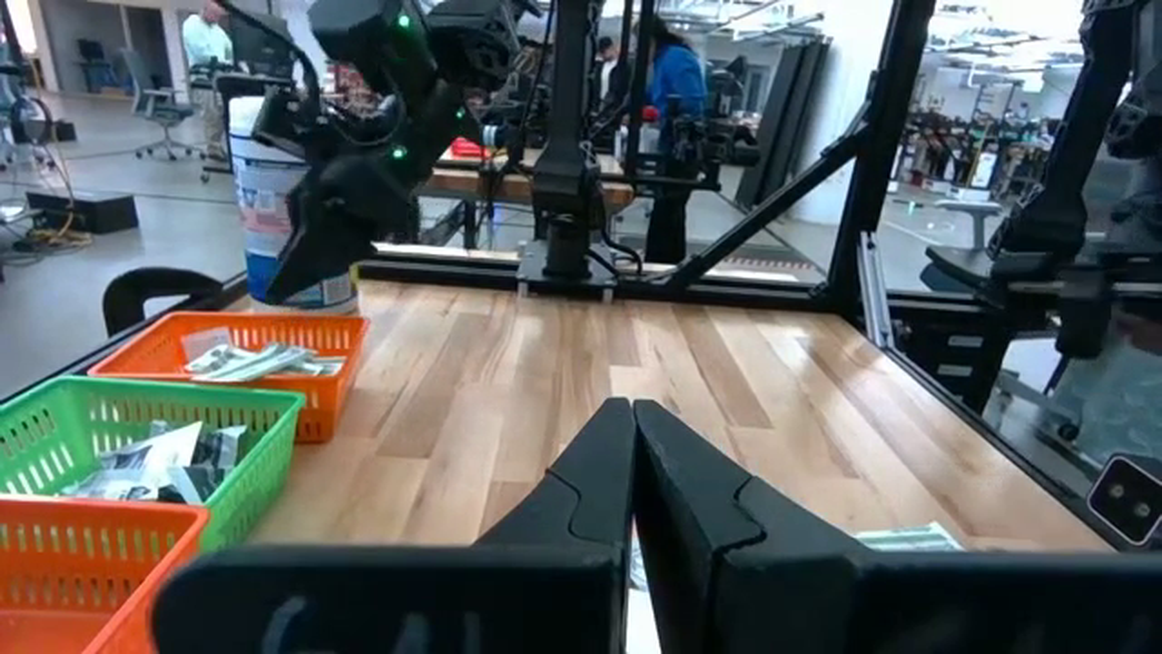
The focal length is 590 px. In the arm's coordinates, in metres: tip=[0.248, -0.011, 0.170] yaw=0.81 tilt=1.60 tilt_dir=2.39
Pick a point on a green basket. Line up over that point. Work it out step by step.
Green basket: at (78, 416)
Going straight down, the gripper lands: below the picture
Offset right in the picture ≈ -0.311 m
Offset up in the picture ≈ 0.222 m
Picture right, in the arm's axes = (cos(yaw), sin(yaw)) = (cos(0.81), sin(0.81)) = (0.689, 0.724)
Picture up, in the arm's axes = (-sin(yaw), cos(yaw)) = (-0.724, 0.689)
Move = offset right × picture right + offset up × picture up = -0.311 × (0.689, 0.724) + 0.222 × (-0.724, 0.689) = (-0.375, -0.072) m
Goal = tip + move = (0.248, -0.011) + (-0.375, -0.072) = (-0.127, -0.083) m
Distance to move = √((-0.375)² + (-0.072)²) = 0.382 m
Already lined up (within 0.02 m)? 0.382 ≥ 0.02, so no
